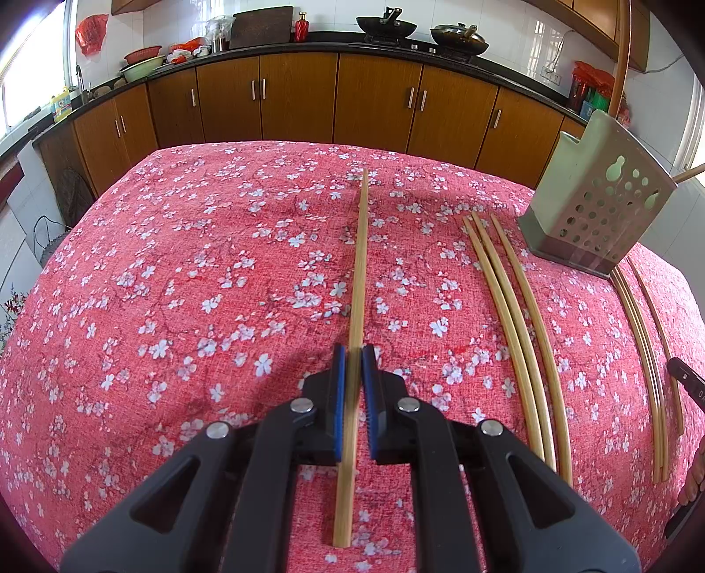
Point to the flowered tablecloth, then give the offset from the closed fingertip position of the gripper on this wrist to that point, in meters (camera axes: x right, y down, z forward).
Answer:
[176, 287], offset (-0.106, -0.035, 0.010)

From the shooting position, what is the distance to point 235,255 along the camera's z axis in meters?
0.161

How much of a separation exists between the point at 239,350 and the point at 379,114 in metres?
1.284

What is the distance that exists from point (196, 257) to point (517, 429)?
0.215 metres

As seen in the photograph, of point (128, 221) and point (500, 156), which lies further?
point (500, 156)

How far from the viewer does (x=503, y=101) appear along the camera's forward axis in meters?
0.897

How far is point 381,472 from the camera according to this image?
0.094 meters

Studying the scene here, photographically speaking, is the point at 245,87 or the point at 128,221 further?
the point at 245,87

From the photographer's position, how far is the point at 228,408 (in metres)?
0.103

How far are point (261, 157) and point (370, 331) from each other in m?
0.220

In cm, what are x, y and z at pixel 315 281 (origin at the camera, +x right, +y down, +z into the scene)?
(-2.0, -0.4, 15.3)

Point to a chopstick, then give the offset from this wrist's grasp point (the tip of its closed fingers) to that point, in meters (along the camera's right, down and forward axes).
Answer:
(359, 264), offset (0.005, -0.049, 0.031)

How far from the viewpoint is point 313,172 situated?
232mm

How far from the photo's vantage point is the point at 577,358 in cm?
13.2

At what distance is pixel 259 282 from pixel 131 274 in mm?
99

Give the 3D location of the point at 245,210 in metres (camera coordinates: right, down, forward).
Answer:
(-0.080, -0.058, 0.189)

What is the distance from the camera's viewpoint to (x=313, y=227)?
0.183 m

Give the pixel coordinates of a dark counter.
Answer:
(331, 39)

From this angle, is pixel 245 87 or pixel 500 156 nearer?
pixel 245 87

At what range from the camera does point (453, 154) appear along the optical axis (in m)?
1.182
